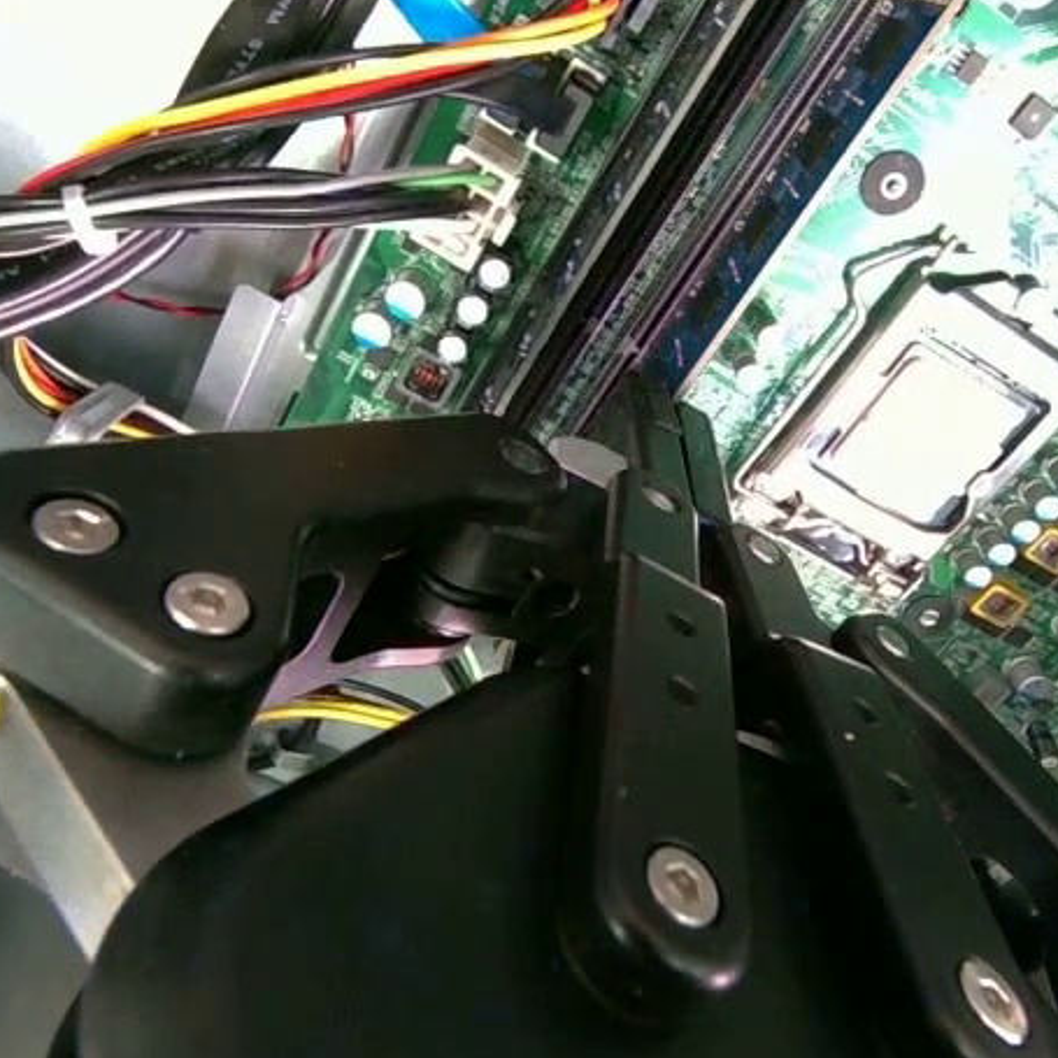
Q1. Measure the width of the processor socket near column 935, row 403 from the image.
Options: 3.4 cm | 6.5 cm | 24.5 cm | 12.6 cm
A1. 6.5 cm

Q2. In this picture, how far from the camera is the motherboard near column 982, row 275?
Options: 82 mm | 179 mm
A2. 179 mm

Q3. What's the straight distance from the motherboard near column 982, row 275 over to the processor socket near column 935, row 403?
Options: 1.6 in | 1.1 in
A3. 1.1 in

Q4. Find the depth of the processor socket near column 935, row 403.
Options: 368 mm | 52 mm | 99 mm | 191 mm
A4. 191 mm

